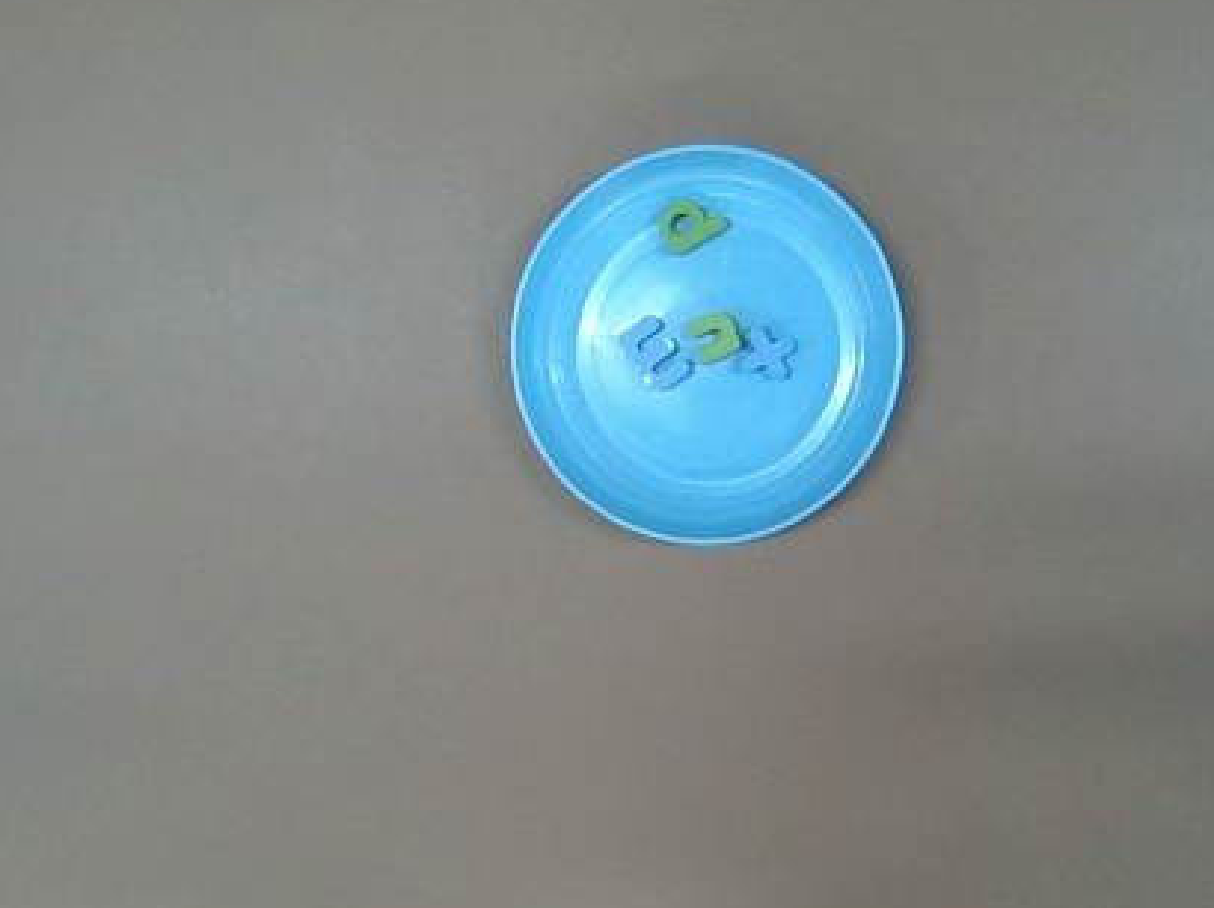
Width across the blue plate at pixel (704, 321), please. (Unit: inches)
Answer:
7.8 in
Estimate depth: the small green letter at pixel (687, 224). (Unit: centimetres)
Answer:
58.6 cm
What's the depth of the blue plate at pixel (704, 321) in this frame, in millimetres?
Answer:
595 mm
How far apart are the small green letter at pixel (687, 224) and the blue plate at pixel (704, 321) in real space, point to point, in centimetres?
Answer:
5.0 cm
